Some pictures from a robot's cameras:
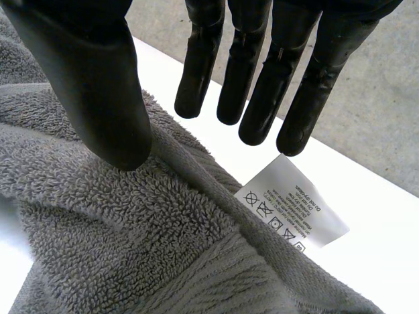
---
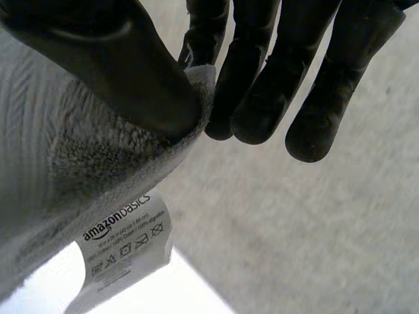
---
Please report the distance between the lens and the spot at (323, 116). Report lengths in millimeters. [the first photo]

575 mm.

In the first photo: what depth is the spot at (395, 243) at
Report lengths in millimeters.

391 mm.

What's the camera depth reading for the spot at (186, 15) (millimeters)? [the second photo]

747 mm.

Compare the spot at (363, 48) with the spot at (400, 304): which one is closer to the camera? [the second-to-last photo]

The spot at (400, 304).

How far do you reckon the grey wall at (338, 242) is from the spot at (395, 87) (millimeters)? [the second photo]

341 mm.

